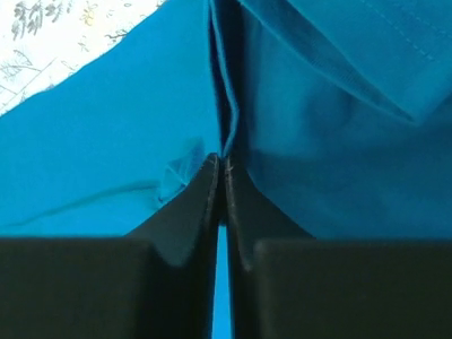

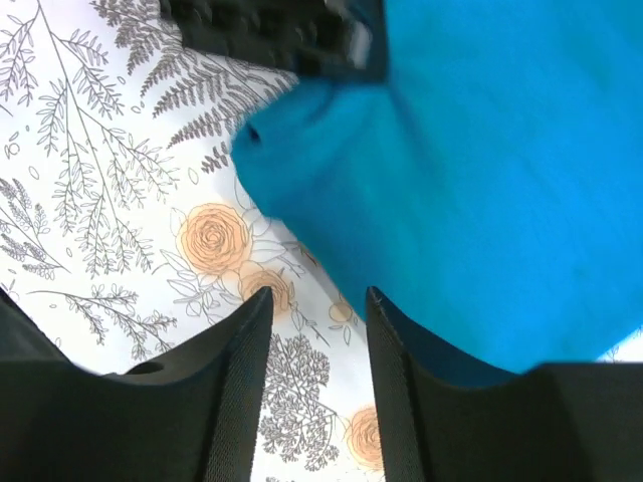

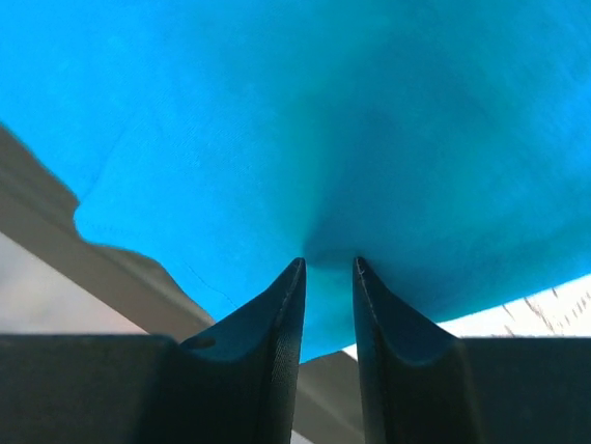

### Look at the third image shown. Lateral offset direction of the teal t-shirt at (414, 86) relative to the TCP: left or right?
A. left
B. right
B

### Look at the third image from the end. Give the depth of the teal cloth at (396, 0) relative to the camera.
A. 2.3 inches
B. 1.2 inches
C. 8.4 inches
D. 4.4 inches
D

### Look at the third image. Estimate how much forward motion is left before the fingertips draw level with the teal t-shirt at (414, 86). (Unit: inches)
0.4 inches.

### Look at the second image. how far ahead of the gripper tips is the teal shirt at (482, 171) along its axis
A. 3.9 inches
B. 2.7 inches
B

